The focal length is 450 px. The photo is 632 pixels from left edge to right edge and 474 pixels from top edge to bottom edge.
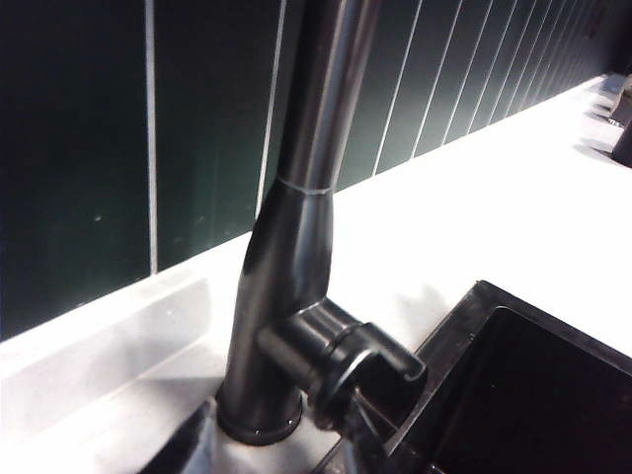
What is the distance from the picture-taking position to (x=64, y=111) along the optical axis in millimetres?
166

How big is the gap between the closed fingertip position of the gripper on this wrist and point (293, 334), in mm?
92

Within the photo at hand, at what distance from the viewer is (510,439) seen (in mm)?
403

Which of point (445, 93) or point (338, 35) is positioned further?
point (445, 93)

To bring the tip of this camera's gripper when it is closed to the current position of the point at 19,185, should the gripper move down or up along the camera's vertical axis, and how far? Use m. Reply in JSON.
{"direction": "up", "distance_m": 0.057}

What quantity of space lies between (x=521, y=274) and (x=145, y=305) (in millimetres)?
349

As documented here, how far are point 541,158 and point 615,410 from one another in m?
0.513

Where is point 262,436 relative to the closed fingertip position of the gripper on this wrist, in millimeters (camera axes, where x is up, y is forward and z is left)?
(-63, 134, 22)

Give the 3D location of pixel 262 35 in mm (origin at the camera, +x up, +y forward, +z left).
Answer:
(103, 229, 32)

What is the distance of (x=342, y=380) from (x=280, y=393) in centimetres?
5.6

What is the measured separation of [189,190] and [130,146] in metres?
0.044

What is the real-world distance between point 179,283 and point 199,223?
0.035m

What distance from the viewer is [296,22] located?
9.68 inches

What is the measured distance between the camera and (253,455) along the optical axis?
0.227 metres

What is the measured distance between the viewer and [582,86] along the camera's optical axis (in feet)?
3.916

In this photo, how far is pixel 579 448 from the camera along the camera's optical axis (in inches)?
14.47

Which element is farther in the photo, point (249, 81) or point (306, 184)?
point (249, 81)

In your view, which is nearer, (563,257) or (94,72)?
(94,72)

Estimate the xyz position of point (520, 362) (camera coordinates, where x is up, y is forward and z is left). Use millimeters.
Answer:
(-104, 376, -164)

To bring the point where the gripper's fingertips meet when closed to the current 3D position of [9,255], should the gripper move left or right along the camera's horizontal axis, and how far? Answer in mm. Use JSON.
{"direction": "left", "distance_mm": 112}

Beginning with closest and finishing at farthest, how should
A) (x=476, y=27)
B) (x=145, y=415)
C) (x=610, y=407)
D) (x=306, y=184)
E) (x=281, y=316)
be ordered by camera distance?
(x=306, y=184) → (x=281, y=316) → (x=145, y=415) → (x=610, y=407) → (x=476, y=27)

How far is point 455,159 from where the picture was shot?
0.533 metres

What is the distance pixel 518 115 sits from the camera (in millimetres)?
759

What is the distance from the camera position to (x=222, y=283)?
276mm

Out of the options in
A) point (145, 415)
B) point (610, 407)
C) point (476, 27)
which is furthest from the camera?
point (476, 27)

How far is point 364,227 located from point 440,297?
0.311 ft

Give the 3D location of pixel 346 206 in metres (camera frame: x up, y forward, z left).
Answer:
(0.026, 0.376, -0.018)
